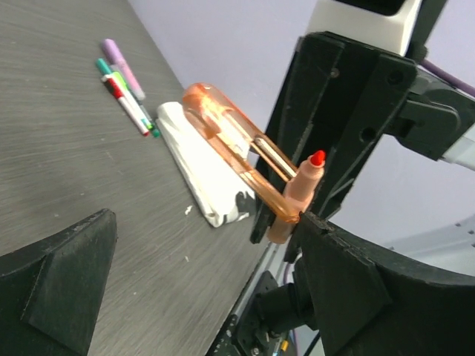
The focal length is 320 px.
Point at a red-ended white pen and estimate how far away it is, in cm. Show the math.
Position in the image: (108, 79)
Endpoints: (105, 75), (144, 135)
Size in pixels = sqrt((144 - 105)^2 + (135 - 75)^2) = 72 px
True size ≈ 10.8 cm
Distance = focal length * true size / size in pixels = 320 * 10.8 / 72 = 48.0 cm
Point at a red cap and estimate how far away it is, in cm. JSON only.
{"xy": [318, 157], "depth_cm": 14.0}
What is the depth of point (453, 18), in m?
0.578
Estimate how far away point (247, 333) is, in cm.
43.4
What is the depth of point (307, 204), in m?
0.156
